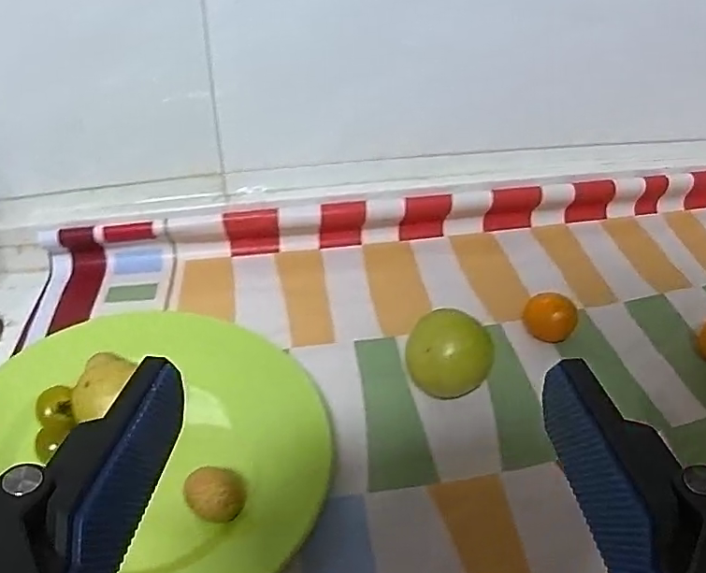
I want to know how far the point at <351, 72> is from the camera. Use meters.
0.396 m.
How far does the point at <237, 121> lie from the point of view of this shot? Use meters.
0.407 m.
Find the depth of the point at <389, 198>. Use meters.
0.436 m.
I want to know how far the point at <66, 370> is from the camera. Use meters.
0.325 m.
